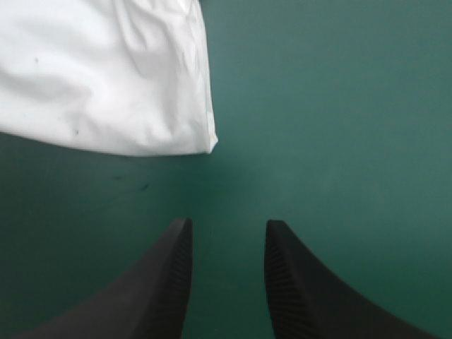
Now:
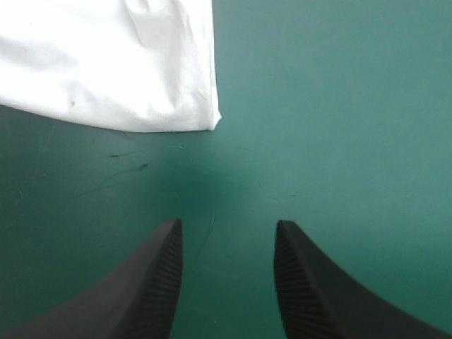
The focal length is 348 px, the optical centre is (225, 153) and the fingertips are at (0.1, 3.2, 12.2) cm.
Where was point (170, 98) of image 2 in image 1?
[168, 126]
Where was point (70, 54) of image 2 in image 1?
[74, 86]
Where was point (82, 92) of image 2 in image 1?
[86, 122]
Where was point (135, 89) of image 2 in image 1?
[135, 118]
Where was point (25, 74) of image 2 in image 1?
[32, 106]
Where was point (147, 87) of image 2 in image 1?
[147, 116]
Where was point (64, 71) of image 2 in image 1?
[68, 103]
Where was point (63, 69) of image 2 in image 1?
[67, 101]
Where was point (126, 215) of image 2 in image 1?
[130, 231]
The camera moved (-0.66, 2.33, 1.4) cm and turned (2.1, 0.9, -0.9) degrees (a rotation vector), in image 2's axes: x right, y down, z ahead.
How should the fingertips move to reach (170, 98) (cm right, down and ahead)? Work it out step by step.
Match in image 1: (168, 126)
Lens distortion: small
With the camera's turn undone = (168, 126) rotated by (-2.1, -0.9, 0.9) degrees = (163, 138)
Disparity in y = 138 - 98 = 40 px
Pixels from centre = 138 - 153 = -15 px
Depth = (focal length * move down - pixels from centre * move ahead) / disparity = (348 * 2.33 - (-15) * 1.4) / 40 = (810.84 - (-21)) / 40 = 831.84 / 40 = 20.8 cm
Right of the camera = (x - centre x) * depth / focal length = (170 - 225) * 20.8 / 348 = -3.3 cm
Down from the camera = (y - centre y) * depth / focal length = (98 - 153) * 20.8 / 348 = -3.3 cm
Offset = (right, down, depth) - fingertips = (-3.3, -3.3, 20.8) - (0.1, 3.2, 12.2) = (-3.4, -6.5, 8.6) cm
Between the fingers? no
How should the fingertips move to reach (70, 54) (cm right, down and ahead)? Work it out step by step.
Match in image 1: (74, 86)
Lens distortion: small
With the camera's turn undone = (74, 86) rotated by (-2.1, -0.9, 0.9) degrees = (69, 96)
Disparity in y = 96 - 54 = 42 px
Pixels from centre = 96 - 153 = -57 px
Depth = (focal length * move down - pixels from centre * move ahead) / disparity = (348 * 2.33 - (-57) * 1.4) / 42 = (810.84 - (-79.8)) / 42 = 890.64 / 42 = 21.2 cm
Right of the camera = (x - centre x) * depth / focal length = (70 - 225) * 21.2 / 348 = -9.4 cm
Down from the camera = (y - centre y) * depth / focal length = (54 - 153) * 21.2 / 348 = -6.0 cm
Offset = (right, down, depth) - fingertips = (-9.4, -6.0, 21.2) - (0.1, 3.2, 12.2) = (-9.5, -9.2, 9.0) cm
Between the fingers? no
